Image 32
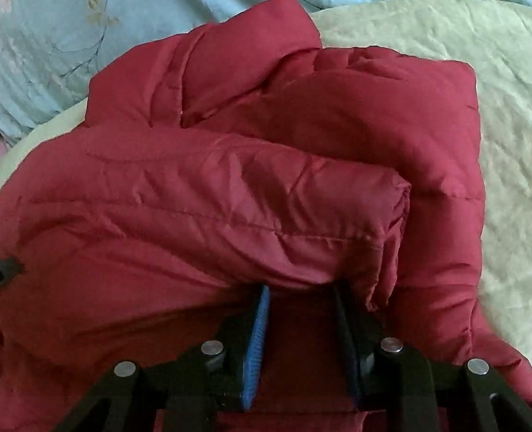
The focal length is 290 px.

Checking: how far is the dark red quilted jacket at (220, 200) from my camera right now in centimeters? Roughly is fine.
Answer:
Depth: 11 cm.
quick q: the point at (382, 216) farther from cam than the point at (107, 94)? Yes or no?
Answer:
No
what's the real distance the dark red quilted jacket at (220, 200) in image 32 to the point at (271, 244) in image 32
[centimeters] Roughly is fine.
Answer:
The distance is about 3 cm.
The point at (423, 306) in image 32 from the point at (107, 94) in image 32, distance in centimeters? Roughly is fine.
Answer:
Estimated: 33 cm.
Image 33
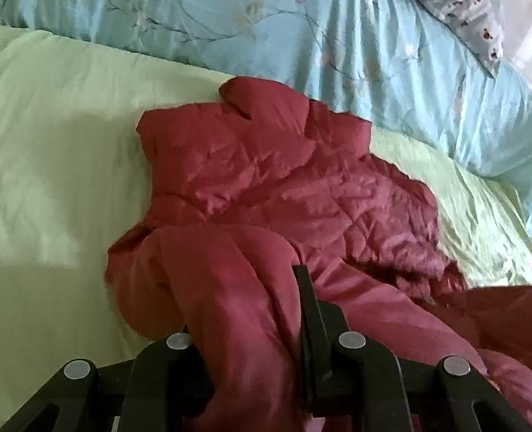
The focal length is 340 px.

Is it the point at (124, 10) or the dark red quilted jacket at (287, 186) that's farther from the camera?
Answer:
The point at (124, 10) sits farther back.
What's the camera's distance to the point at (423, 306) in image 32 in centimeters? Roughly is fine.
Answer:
9 cm or so.
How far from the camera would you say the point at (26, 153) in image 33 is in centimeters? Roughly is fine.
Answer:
Maybe 34 cm.
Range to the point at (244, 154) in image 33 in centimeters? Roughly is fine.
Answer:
Somewhere near 37 cm.
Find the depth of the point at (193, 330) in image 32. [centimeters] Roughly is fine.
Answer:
Roughly 12 cm.
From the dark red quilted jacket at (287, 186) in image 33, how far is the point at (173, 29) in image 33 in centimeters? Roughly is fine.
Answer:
Just about 39 cm.
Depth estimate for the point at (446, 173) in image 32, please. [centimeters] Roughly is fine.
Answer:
Somewhere near 10 cm.
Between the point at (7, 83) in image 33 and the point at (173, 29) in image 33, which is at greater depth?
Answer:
That's the point at (173, 29) in image 33.
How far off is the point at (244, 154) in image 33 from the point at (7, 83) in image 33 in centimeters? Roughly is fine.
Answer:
Approximately 37 cm.
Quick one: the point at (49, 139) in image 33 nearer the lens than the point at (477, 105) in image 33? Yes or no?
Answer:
Yes
